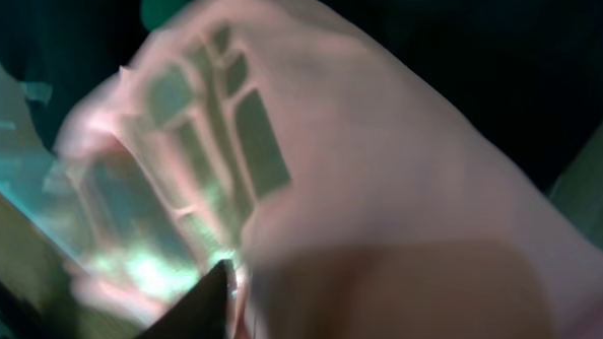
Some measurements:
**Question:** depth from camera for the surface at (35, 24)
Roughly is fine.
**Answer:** 18 centimeters.

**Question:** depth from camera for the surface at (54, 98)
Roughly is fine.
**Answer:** 20 centimeters.

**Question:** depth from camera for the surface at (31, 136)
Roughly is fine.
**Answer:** 27 centimeters.

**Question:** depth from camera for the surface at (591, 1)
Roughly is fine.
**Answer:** 12 centimeters.

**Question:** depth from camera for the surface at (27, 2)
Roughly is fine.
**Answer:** 18 centimeters.

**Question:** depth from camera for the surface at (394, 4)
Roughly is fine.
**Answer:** 13 centimeters.

